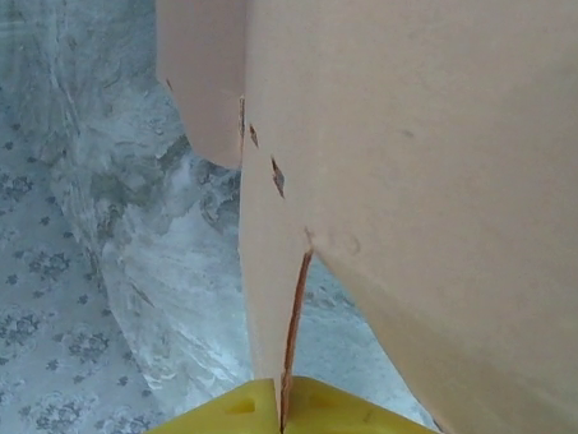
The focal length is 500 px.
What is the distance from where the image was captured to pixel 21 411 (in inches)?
21.72

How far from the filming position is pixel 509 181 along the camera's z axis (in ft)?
0.276

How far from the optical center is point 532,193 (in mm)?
82

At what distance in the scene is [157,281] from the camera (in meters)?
0.472

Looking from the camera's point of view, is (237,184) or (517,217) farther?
(237,184)

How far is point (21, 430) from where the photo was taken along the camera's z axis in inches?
21.43

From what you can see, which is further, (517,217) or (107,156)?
(107,156)

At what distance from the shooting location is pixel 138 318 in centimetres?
54.1

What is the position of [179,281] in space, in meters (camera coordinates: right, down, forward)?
(-0.097, 0.057, 0.438)

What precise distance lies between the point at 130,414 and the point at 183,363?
0.182 metres

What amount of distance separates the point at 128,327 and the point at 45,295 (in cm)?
12.6

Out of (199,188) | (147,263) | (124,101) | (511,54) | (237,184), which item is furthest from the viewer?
(147,263)

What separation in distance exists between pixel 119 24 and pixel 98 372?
1.401 feet

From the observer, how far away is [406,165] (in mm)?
96

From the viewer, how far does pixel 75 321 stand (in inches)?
24.31

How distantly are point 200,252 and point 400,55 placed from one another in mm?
317

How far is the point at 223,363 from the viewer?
42.7 cm

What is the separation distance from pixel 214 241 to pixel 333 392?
294mm

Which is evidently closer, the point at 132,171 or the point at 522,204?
the point at 522,204

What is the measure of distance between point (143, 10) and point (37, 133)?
0.317 meters

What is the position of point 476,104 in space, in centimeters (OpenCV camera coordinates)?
(3.2, -1.9, 8.5)

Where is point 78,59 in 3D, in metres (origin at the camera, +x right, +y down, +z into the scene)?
(-0.188, -0.141, 0.438)

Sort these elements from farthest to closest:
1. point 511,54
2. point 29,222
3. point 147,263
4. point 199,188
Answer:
1. point 29,222
2. point 147,263
3. point 199,188
4. point 511,54
